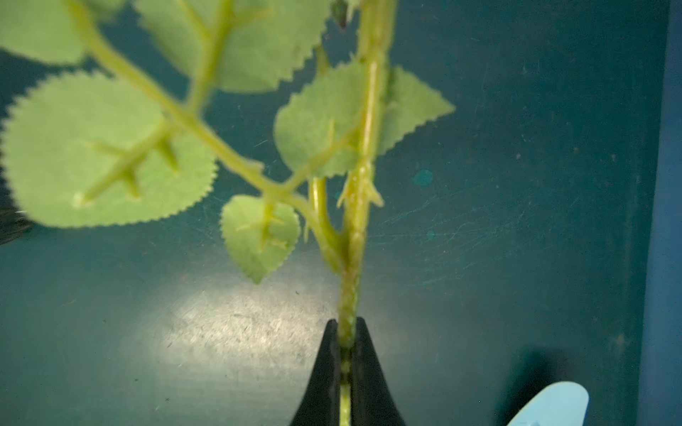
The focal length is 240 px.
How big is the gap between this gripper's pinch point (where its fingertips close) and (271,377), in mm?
195

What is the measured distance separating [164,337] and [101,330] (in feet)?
0.206

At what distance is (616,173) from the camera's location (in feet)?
0.796

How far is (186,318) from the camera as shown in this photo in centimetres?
23.8

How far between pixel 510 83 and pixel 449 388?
0.961 ft

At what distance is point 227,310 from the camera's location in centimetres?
23.9

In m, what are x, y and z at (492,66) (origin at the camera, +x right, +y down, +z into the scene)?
(0.153, -0.130, 0.239)

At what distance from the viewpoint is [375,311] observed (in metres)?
0.240

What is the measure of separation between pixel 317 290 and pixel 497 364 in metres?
0.196

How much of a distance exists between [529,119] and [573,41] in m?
0.086

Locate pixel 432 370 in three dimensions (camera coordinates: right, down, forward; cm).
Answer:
(9.4, 15.7, 24.1)

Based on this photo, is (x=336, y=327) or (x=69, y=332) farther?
(x=69, y=332)

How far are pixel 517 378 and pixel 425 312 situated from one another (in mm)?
114

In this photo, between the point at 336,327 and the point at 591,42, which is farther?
the point at 591,42

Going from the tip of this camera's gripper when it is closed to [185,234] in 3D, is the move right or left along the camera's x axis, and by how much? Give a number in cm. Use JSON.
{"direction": "left", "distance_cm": 15.4}

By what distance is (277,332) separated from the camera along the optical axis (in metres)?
0.240

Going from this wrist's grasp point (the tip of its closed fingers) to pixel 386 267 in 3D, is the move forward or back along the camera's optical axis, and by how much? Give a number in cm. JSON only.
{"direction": "forward", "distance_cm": 14.5}

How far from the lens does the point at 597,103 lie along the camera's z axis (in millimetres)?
241

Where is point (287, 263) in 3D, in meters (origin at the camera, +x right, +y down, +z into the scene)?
(-0.053, 0.055, 0.239)

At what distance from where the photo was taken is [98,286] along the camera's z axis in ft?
0.776

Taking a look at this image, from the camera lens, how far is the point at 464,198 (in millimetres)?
241

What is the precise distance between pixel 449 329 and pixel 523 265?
9.6 cm

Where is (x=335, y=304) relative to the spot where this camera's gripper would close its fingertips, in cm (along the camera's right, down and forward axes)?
(-0.5, 4.2, 14.4)

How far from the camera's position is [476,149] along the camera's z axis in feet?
0.788

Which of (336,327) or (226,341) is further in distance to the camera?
(226,341)
